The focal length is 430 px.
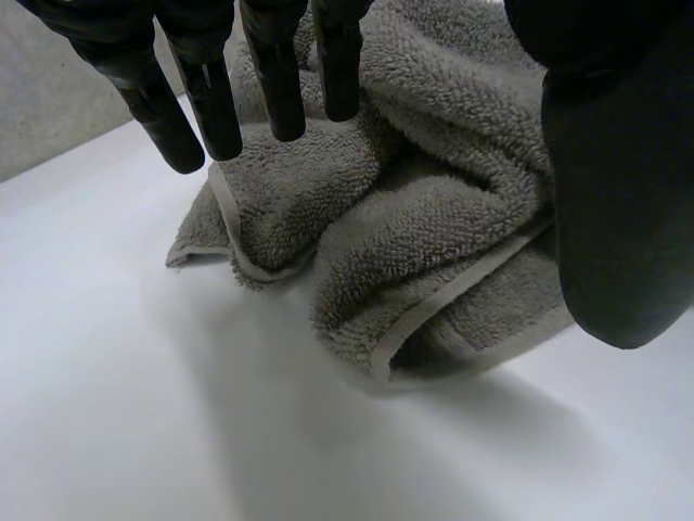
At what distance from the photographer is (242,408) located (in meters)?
0.25

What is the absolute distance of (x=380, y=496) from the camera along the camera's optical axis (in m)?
0.21

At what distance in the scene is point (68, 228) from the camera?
416mm

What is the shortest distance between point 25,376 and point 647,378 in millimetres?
395

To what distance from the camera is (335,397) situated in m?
0.25

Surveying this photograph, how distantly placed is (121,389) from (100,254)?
15.4cm

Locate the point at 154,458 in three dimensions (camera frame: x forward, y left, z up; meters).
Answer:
(0.240, 0.110, -0.111)

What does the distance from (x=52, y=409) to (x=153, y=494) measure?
0.336 feet

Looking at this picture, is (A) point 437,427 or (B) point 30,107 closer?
(A) point 437,427

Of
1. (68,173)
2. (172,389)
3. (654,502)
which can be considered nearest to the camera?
(654,502)

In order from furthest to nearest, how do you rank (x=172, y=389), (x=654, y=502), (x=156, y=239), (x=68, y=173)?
(x=68, y=173), (x=156, y=239), (x=172, y=389), (x=654, y=502)

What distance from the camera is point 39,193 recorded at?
0.48m

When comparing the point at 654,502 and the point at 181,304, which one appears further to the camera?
the point at 181,304

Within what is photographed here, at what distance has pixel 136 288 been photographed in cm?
33.6

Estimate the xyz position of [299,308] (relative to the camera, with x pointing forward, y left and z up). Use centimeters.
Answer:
(29.3, 3.3, -3.1)

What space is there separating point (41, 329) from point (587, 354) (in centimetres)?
38.2

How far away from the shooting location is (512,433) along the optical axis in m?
0.22

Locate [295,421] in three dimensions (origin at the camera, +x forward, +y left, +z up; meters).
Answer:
(0.240, 0.030, -0.089)

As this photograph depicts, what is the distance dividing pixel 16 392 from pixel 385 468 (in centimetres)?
25.6

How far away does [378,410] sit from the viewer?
0.777 ft

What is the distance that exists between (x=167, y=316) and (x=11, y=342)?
0.415 ft

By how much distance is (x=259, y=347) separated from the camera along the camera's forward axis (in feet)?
0.91

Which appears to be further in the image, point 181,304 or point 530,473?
point 181,304
